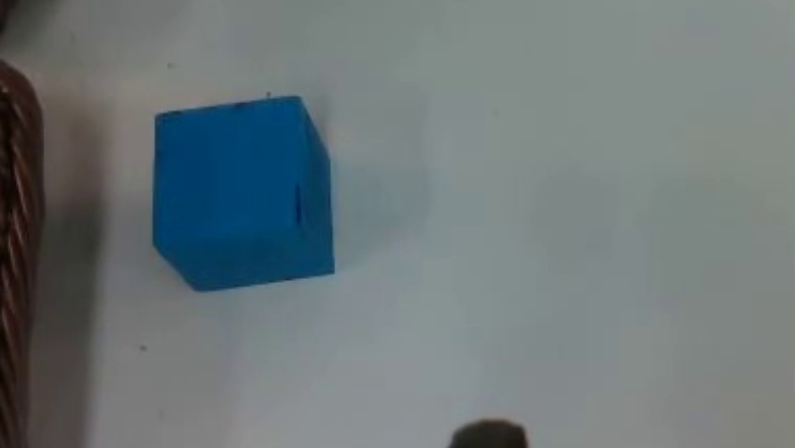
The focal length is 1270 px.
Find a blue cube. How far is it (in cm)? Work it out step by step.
Pixel: (241, 191)
Opposite edges: (229, 105), (252, 286)
Size in the image = √((252 - 229)² + (286 - 105)²) = 182 px
Real size ≈ 6.6 cm
Distance from the camera = focal length × real size / size in the image = 1270 × 6.6 / 182 = 46.1 cm
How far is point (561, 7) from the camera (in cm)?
50.9
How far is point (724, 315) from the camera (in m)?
0.450
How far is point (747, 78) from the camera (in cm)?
49.2
